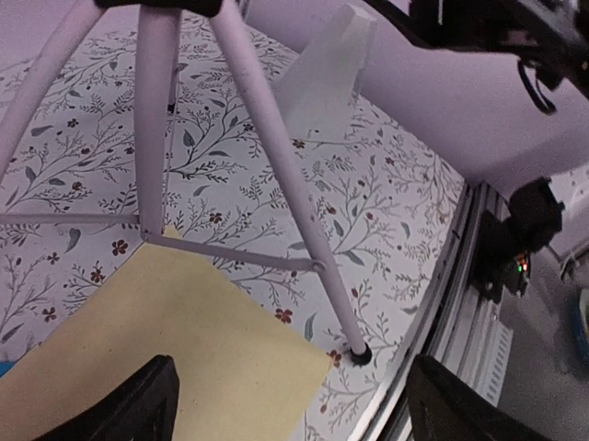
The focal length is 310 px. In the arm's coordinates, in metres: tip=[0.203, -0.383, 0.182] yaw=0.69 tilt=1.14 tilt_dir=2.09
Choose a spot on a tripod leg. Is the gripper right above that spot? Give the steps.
Tripod leg: at (227, 25)
Going straight down, the gripper lands at: (221, 401)
Gap right in the picture ≈ -0.047 m
Gap up in the picture ≈ 0.106 m
Picture right, in the arm's axes = (cos(yaw), sin(yaw)) = (cos(0.69), sin(0.69)) = (0.771, 0.637)
Picture up, in the arm's axes = (-sin(yaw), cos(yaw)) = (-0.637, 0.771)
Move = gap right × picture right + gap up × picture up = -0.047 × (0.771, 0.637) + 0.106 × (-0.637, 0.771) = (-0.104, 0.052) m
Target = tip + move = (0.203, -0.383) + (-0.104, 0.052) = (0.099, -0.331) m
Distance to move = √((-0.104)² + 0.052²) = 0.116 m
Lined up (within 0.02 m)? 0.116 ≥ 0.02, so no
